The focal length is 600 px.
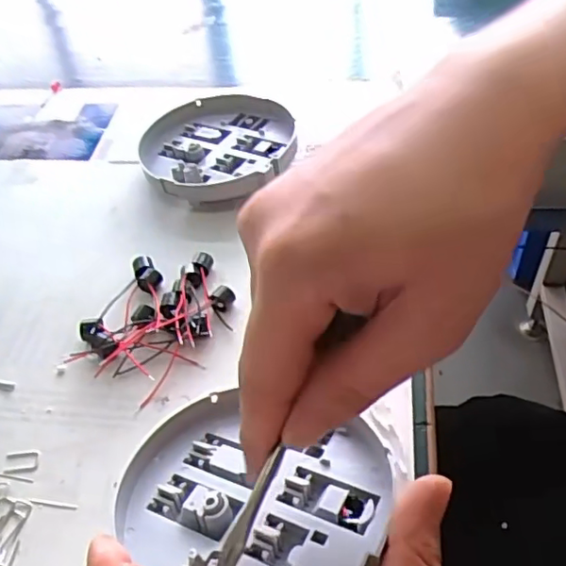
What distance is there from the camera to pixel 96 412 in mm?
287

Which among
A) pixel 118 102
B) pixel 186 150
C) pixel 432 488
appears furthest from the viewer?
pixel 118 102

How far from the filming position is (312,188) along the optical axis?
0.180 metres

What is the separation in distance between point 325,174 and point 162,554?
147mm

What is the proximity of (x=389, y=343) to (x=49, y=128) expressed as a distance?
374 mm

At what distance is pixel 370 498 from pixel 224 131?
274mm

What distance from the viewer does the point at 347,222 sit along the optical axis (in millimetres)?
168

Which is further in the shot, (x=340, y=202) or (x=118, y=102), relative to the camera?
(x=118, y=102)

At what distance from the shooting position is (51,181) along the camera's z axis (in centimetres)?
42.9

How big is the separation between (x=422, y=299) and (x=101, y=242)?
0.326 meters

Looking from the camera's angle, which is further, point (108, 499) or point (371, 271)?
point (108, 499)

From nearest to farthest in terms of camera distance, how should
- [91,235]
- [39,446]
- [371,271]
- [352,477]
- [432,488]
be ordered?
1. [371,271]
2. [432,488]
3. [352,477]
4. [39,446]
5. [91,235]

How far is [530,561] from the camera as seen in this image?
17.45 inches

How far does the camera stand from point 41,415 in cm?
28.9

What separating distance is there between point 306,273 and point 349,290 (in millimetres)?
14

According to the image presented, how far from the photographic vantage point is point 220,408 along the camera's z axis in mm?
268

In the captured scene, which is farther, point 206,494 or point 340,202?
point 206,494

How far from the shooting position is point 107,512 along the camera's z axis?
253mm

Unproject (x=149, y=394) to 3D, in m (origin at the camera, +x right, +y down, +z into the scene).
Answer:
(-0.065, 0.055, 0.292)

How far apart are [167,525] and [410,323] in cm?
12.6

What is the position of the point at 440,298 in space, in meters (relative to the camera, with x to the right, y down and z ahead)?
(0.045, 0.004, 0.173)

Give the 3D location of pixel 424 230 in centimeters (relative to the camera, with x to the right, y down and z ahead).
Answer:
(3.9, -1.4, 16.5)

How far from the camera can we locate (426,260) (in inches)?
6.61
